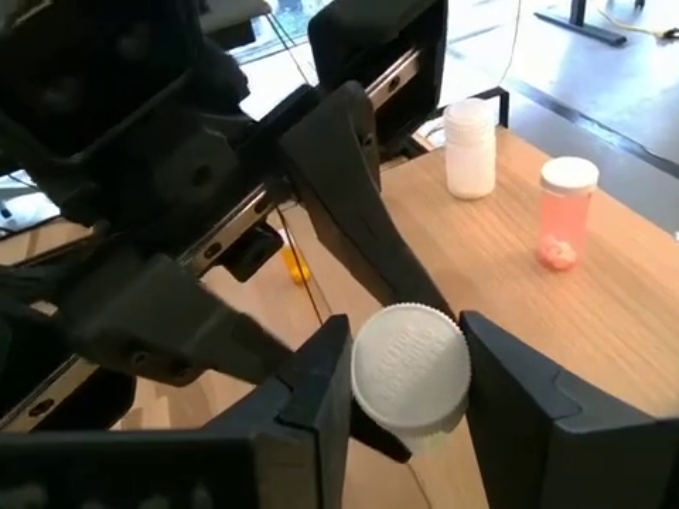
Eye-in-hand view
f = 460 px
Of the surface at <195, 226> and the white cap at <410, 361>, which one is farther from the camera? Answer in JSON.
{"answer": "surface at <195, 226>"}
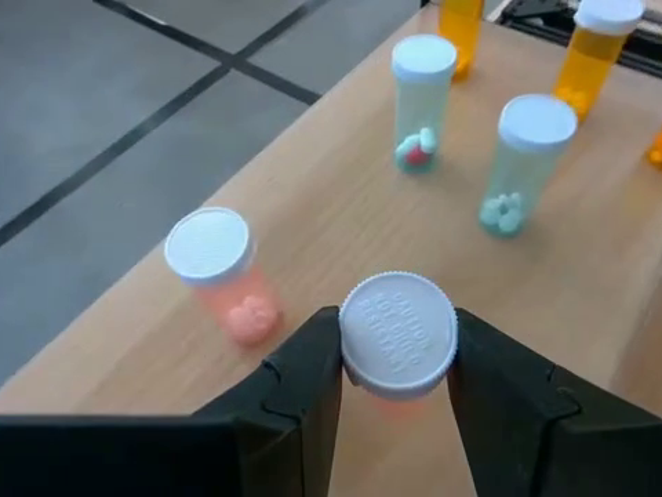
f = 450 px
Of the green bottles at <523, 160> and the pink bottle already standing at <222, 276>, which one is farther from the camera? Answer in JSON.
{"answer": "green bottles"}
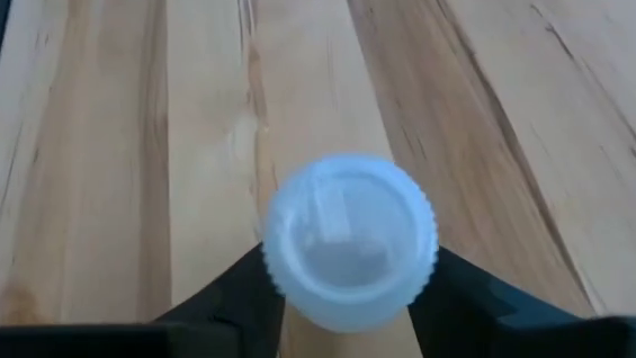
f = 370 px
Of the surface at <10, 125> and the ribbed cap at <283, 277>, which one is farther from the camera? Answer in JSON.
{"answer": "surface at <10, 125>"}
